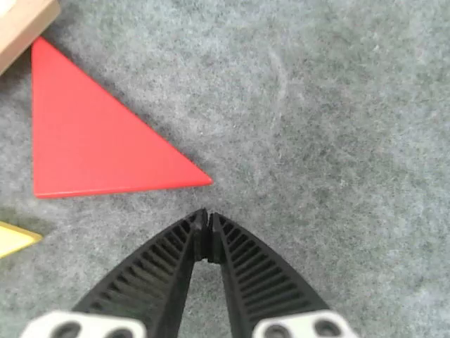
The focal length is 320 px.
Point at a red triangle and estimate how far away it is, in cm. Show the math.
Location: (88, 144)
Endpoints: (51, 198), (126, 108)
Size in pixels = sqrt((126 - 51)^2 + (198 - 108)^2) = 117 px
Physical size: about 4.5 cm
Distance from the camera = focal length * physical size / size in pixels = 320 * 4.5 / 117 = 12.3 cm
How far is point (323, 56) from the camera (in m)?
0.151
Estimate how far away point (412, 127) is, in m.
0.154
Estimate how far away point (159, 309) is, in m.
0.077
